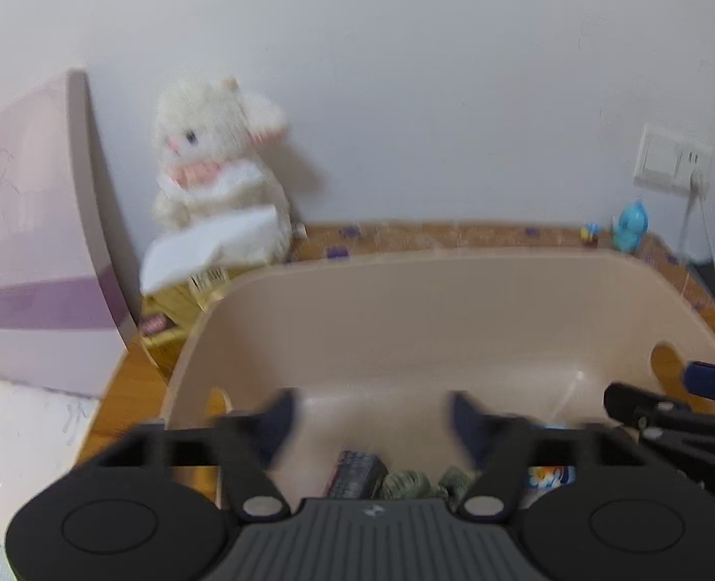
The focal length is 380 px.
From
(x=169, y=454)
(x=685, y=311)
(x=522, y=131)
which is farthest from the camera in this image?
(x=522, y=131)

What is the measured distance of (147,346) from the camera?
0.849 feet

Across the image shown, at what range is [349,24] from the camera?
350 mm

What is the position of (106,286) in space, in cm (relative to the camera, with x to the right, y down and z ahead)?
(-36.9, -1.0, 46.7)

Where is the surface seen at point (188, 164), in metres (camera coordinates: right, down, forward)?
(-0.172, -0.129, 0.341)

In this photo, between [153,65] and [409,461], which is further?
[153,65]

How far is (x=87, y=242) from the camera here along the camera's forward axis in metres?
0.421

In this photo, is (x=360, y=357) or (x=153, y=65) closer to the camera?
(x=360, y=357)

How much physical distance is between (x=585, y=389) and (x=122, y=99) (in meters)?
0.625

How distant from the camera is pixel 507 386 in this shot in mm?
278

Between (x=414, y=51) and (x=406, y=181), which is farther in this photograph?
(x=406, y=181)

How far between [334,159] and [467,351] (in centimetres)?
30.2

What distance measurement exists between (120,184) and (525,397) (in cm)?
57.7

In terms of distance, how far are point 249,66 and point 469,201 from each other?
1.089 feet

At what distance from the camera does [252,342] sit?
23.3 cm

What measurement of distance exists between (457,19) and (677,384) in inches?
17.85

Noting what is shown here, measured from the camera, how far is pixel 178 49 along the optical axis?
0.357 m

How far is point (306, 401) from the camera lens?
27.9 cm

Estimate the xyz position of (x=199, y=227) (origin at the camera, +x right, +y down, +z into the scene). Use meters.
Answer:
(-0.141, -0.057, 0.314)

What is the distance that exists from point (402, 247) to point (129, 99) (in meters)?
0.422

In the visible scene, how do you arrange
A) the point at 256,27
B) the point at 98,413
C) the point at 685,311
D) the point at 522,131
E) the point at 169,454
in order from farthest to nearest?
the point at 522,131 → the point at 256,27 → the point at 98,413 → the point at 685,311 → the point at 169,454

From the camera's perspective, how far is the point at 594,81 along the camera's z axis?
36.2 cm

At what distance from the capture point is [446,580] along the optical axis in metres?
0.041
